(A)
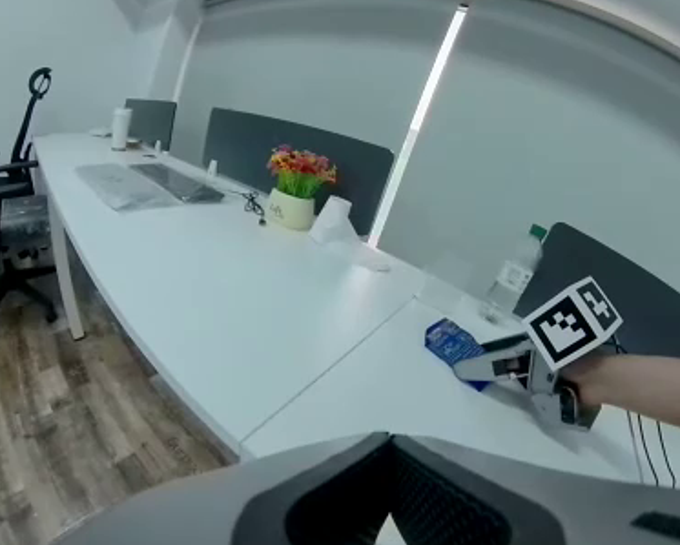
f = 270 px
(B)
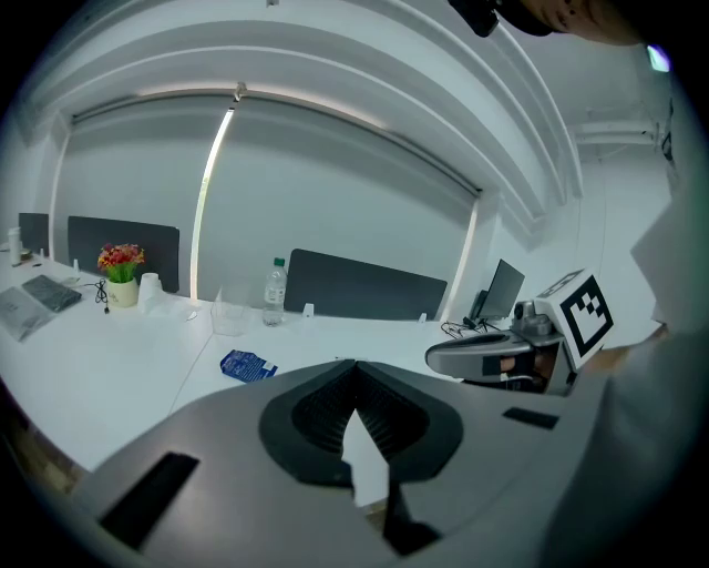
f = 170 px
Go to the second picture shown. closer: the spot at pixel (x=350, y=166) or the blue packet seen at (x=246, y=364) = the blue packet seen at (x=246, y=364)
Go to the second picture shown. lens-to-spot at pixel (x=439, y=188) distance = 38.2 inches
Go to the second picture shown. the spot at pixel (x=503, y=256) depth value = 43.9 inches
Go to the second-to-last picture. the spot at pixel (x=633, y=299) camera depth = 15.6 inches
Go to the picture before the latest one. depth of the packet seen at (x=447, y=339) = 14.8 inches
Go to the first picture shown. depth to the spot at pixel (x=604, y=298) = 8.6 inches
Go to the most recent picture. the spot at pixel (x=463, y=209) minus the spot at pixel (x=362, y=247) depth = 6.4 inches
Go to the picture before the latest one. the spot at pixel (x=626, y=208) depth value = 22.0 inches
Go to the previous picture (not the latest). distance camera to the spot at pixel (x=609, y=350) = 8.0 inches
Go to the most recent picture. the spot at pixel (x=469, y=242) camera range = 45.8 inches
